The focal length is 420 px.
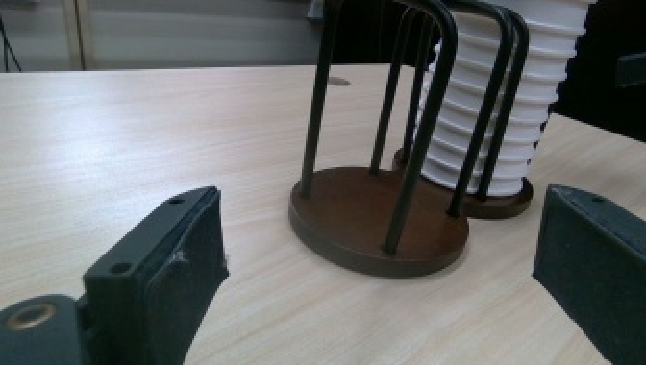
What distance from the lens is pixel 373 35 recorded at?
4.464 feet

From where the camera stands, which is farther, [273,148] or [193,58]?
[193,58]

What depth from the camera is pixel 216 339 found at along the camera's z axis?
6.43 inches

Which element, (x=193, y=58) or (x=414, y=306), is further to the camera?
(x=193, y=58)

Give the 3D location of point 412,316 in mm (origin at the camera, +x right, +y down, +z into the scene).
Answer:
(41, 61, 187)

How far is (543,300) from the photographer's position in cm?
20.7

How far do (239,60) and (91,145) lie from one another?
1.495m

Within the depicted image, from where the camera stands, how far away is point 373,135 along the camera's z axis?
39.9cm

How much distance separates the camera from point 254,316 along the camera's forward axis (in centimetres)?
17.6

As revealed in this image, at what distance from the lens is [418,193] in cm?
27.2

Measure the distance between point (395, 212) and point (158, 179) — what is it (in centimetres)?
15.6

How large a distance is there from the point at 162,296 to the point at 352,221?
0.544 feet

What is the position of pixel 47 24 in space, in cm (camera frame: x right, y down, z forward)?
(-79.9, -46.0, 123.7)

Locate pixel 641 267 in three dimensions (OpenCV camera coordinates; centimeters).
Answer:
(5.1, 1.4, 6.4)

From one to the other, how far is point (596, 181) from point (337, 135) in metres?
0.240

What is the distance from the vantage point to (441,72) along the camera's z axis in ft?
0.529

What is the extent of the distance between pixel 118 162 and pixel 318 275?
16.6 centimetres

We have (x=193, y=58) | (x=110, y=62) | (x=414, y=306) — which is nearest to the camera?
(x=414, y=306)

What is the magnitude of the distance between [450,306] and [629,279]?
0.452 ft

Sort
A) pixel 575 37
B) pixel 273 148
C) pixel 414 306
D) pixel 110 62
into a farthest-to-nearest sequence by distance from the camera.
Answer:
1. pixel 110 62
2. pixel 273 148
3. pixel 575 37
4. pixel 414 306

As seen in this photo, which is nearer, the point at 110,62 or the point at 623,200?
the point at 623,200

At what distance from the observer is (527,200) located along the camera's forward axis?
0.290m

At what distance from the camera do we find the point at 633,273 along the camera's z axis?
0.066 m
